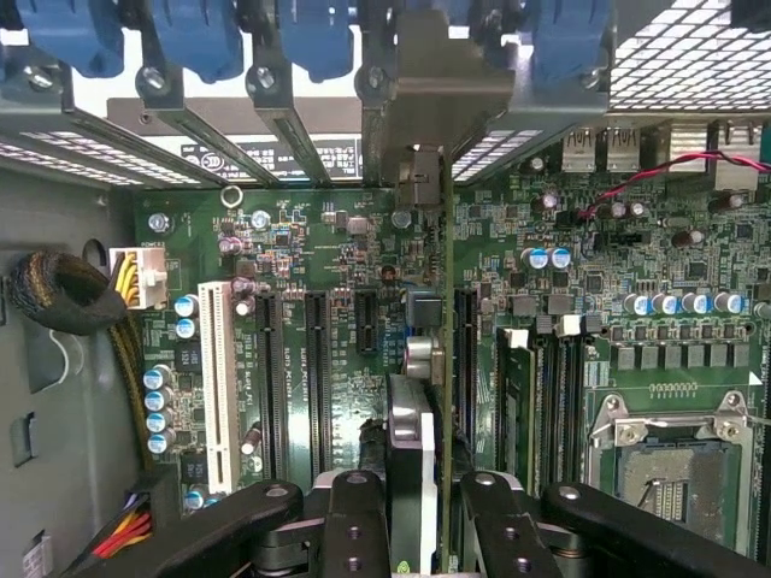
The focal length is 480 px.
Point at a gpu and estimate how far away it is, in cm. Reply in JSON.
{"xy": [408, 440], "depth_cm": 12.0}
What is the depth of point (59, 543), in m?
0.16
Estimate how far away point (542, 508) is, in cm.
10.1
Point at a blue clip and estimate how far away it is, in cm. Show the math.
Position in the image: (199, 36)
Opposite edges: (159, 42), (242, 42)
Span in the image = 242 − 159 = 83 px
True span ≈ 1.3 cm
Depth = focal length × true span / span in the image = 480 × 1.3 / 83 = 7.5 cm
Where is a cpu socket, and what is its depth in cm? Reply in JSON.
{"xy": [675, 463], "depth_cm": 21.0}
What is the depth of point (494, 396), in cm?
20.5
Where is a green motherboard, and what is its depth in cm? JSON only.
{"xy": [313, 241], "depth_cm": 19.7}
